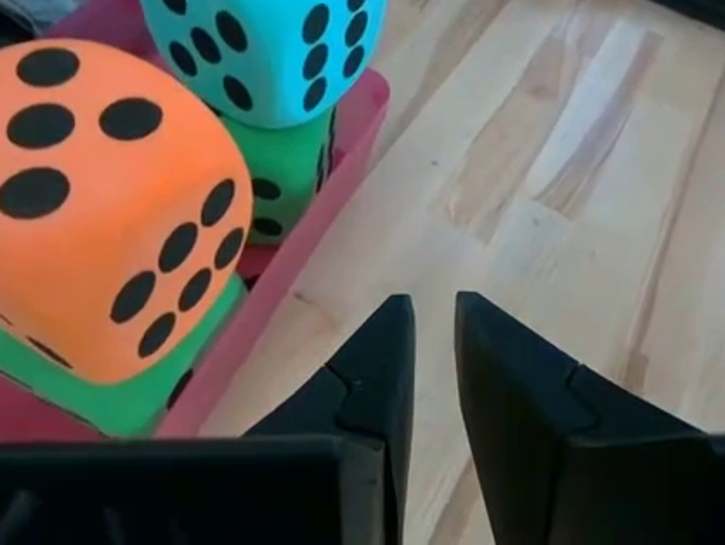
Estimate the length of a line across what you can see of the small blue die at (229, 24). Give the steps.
Actual size ≈ 10.3 cm
Edge pixels: (148, 24), (380, 24)
Apparent size = 380 - 148 = 232 px
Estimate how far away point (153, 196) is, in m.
0.15
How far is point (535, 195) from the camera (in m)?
0.37
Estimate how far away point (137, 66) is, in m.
0.17
